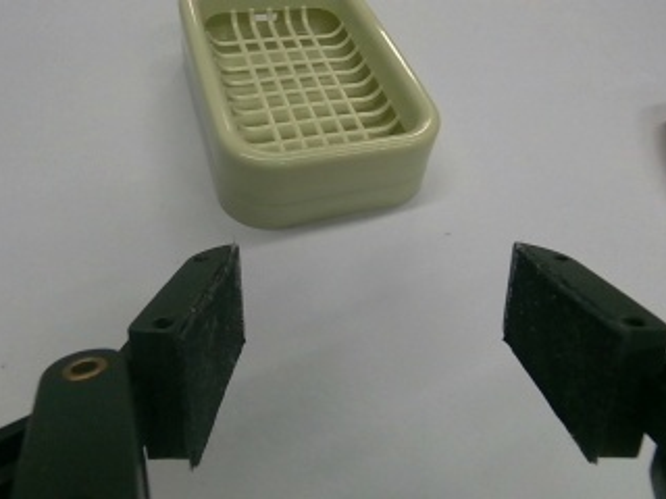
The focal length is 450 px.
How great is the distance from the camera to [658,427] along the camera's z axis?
67 mm

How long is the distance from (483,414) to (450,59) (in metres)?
0.19

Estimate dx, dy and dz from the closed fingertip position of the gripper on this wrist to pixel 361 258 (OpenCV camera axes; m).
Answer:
(0.001, -0.003, 0.055)

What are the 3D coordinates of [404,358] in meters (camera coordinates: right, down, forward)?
(0.023, 0.036, 0.148)

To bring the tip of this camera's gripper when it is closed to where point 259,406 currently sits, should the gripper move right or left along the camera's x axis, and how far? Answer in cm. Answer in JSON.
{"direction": "left", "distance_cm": 3.1}

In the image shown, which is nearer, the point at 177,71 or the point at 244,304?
the point at 244,304

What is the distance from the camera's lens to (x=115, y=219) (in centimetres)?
16.2

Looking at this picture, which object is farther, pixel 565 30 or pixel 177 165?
pixel 565 30

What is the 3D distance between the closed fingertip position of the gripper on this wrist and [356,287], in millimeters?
48

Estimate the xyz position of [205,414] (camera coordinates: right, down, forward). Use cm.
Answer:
(-2.2, 2.8, 7.7)

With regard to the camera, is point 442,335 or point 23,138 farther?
point 23,138

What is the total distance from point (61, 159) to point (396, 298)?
0.460 ft

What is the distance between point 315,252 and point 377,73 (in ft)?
0.28

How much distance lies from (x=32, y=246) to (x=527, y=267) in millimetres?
155

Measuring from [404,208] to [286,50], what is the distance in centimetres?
9.2

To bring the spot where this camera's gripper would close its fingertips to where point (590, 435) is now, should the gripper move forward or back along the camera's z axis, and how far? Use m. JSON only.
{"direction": "back", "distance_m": 0.038}

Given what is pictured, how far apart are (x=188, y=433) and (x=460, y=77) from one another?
0.746 feet

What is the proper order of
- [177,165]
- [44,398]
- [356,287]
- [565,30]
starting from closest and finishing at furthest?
[44,398] < [356,287] < [177,165] < [565,30]

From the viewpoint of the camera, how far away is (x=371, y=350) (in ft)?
0.48

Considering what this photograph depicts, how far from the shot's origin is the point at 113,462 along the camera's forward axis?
50 millimetres

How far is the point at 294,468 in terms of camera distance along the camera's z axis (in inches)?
4.93

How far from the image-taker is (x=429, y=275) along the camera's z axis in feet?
0.55

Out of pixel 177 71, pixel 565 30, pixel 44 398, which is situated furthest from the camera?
pixel 565 30

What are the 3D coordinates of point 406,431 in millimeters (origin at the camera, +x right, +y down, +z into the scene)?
(22, 55, 135)

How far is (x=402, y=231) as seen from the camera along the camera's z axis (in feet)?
0.58

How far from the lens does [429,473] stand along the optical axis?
0.424 feet

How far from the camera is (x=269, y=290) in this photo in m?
0.15
